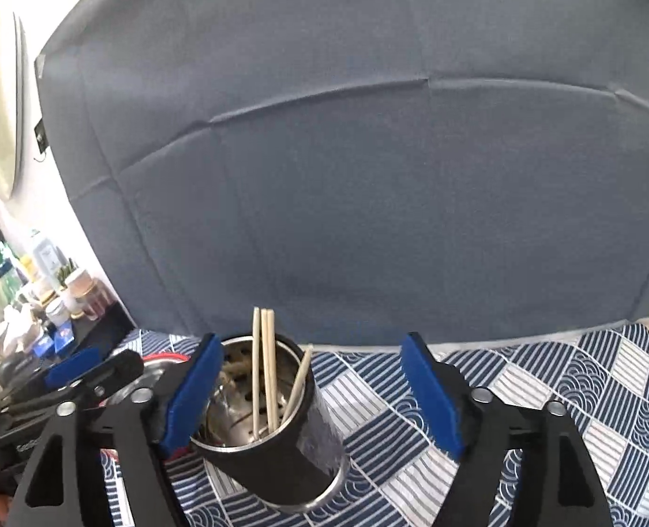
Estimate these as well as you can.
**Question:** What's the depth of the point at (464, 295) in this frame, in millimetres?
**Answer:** 298

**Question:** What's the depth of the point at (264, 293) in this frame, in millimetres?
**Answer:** 363

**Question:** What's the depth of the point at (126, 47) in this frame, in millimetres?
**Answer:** 207

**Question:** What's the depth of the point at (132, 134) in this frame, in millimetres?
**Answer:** 270

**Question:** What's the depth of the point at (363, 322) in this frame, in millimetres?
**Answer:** 353

